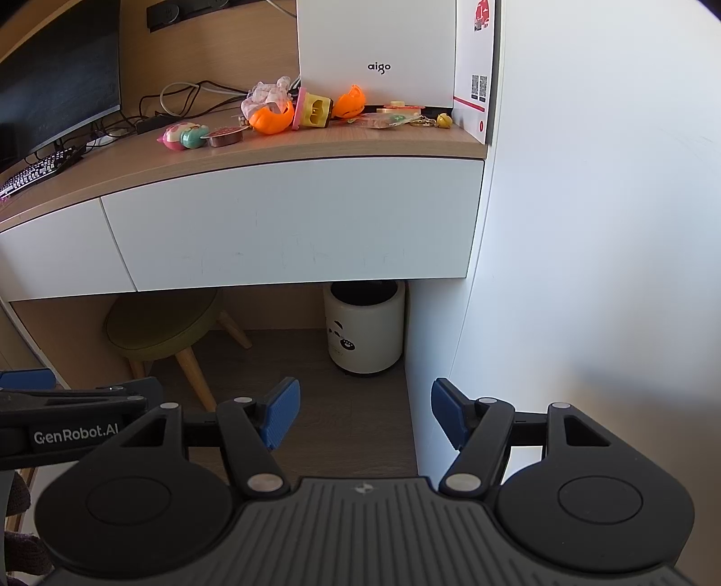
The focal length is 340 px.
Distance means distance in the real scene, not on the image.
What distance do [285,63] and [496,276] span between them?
31.54 inches

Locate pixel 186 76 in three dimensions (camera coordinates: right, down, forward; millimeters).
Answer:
(-514, -674, 680)

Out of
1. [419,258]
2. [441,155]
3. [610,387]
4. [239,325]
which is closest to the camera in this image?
[610,387]

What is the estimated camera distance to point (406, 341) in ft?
3.728

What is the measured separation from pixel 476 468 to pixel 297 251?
40.5 cm

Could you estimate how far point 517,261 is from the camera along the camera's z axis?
0.943 ft

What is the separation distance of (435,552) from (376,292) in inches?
40.81

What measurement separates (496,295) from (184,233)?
403 millimetres

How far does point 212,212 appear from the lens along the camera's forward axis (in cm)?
38.3

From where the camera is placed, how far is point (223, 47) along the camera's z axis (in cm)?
63.8

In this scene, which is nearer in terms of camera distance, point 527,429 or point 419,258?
point 527,429

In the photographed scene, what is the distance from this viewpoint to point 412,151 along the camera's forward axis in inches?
13.34

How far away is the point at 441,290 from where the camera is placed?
605 millimetres

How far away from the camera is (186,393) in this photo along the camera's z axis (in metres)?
1.072

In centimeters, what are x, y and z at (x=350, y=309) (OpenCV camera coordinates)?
(-4.1, -0.3, 95.8)

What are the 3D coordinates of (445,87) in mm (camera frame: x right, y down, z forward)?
(122, -336, 409)

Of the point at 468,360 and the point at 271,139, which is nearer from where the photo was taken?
the point at 271,139

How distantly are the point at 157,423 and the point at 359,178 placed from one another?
13.65 inches

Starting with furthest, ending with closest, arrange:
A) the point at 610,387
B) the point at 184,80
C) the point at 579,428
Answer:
the point at 184,80 > the point at 610,387 > the point at 579,428

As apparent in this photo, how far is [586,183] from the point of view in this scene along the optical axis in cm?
16.7

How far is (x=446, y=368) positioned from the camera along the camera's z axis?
58.6 centimetres

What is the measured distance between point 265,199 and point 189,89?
716 mm

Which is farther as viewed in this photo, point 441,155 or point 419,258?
point 419,258
